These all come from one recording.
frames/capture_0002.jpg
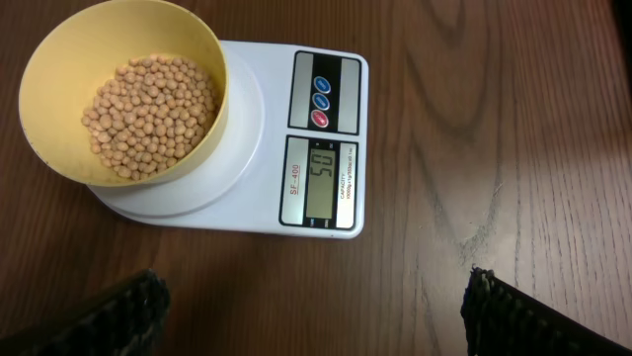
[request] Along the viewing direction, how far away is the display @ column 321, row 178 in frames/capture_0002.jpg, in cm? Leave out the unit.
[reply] 24.0
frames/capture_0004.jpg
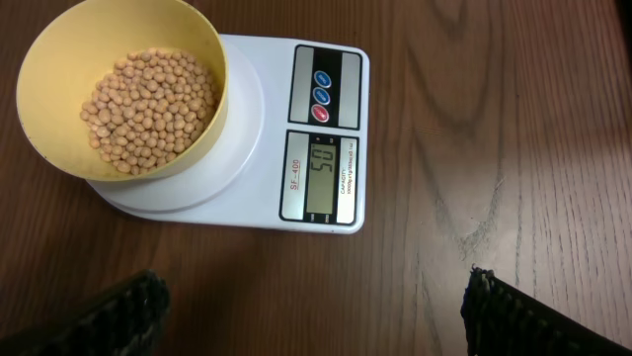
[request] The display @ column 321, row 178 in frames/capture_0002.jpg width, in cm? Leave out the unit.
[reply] 1.9
